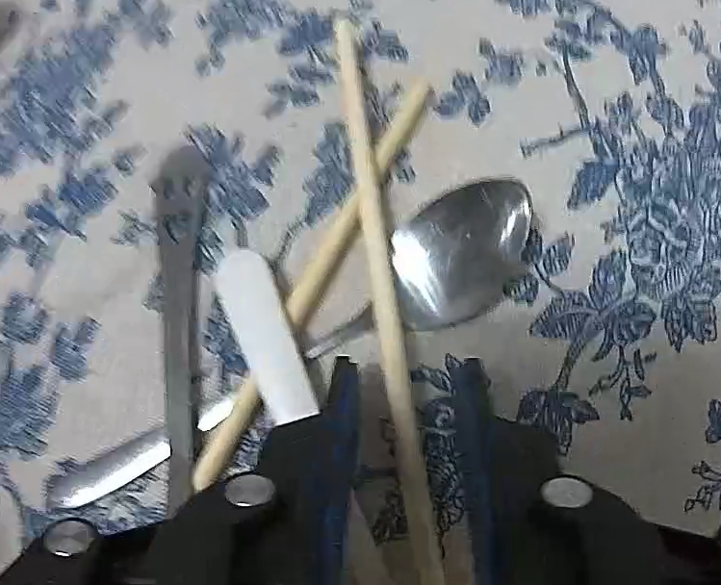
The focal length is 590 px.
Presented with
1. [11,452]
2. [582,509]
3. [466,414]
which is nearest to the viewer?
[582,509]

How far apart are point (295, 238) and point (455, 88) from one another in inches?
2.63

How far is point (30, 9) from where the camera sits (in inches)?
9.22

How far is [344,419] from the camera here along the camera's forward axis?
10.3 cm

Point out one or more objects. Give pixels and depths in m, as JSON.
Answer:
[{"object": "metal spoon", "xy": [469, 248], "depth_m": 0.137}, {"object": "metal handle", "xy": [182, 296], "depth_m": 0.156}, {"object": "white spoon", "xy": [267, 335], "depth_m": 0.139}, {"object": "chopstick", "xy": [377, 239], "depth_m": 0.151}]

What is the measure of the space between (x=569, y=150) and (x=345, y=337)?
0.263 ft

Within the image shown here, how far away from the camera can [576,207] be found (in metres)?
0.148

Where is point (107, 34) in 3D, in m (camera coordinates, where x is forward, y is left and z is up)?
(0.211, 0.106, 0.102)

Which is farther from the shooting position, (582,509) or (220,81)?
(220,81)

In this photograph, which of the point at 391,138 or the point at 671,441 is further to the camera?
the point at 391,138

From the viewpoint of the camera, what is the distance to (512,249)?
13.5cm

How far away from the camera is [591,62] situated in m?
0.167

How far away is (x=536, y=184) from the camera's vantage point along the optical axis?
0.152m

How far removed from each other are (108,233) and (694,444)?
17.0 cm

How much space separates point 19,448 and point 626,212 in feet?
0.592

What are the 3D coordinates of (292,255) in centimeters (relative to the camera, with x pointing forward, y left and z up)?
(15.6, 1.8, 1.0)

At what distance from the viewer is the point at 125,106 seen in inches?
7.49

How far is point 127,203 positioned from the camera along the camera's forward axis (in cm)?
17.2
